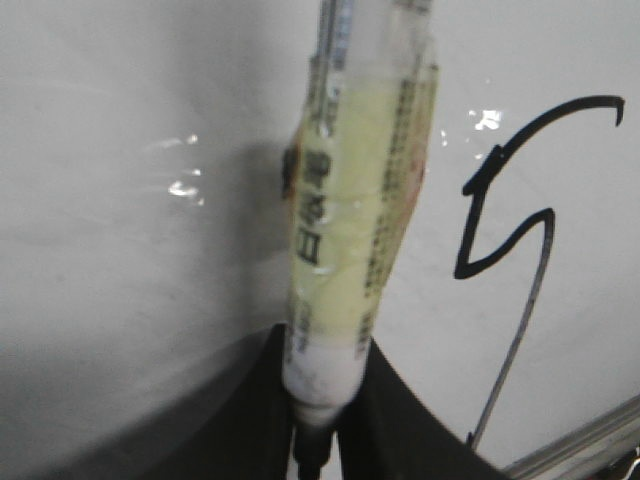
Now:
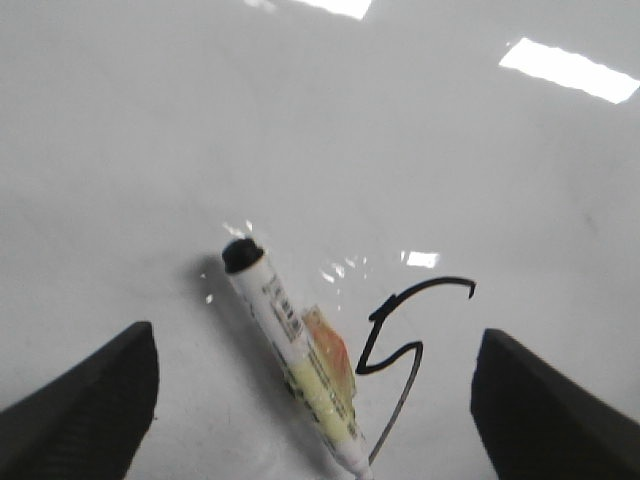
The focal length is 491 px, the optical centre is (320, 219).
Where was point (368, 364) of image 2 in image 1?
[472, 260]
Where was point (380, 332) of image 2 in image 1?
[484, 209]
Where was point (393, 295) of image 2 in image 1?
[497, 146]
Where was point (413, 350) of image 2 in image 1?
[540, 223]
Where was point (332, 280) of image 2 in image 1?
hidden
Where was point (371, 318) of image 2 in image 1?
[466, 191]
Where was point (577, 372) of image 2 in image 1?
out of view
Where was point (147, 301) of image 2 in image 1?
[69, 246]
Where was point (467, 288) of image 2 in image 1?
[612, 110]
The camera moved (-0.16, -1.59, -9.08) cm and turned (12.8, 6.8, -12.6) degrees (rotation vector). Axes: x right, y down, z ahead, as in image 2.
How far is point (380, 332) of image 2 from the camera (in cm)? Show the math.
Same point in image 1: (484, 209)
Lens distortion: small
Without the rotation = (484, 209) rotated by (-12.8, -6.8, 12.6) degrees = (411, 348)
Parallax in x = 411 - 380 = 31 px
Pixels from centre = 411 - 320 = 91 px
Depth = (focal length · move right - pixels from centre · move ahead) / parallax = (491 · (-0.16) - 91 · (-9.08)) / 31 = (-78.56 - (-826.28)) / 31 = 747.72 / 31 = 24.1 cm
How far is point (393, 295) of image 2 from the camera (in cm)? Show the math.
Same point in image 1: (497, 146)
Lens distortion: small
Without the rotation = (497, 146) rotated by (-12.8, -6.8, 12.6) degrees = (433, 289)
Parallax in x = 433 - 393 = 40 px
Pixels from centre = 433 - 320 = 113 px
Depth = (focal length · move right - pixels from centre · move ahead) / parallax = (491 · (-0.16) - 113 · (-9.08)) / 40 = (-78.56 - (-1026.04)) / 40 = 947.48 / 40 = 23.7 cm
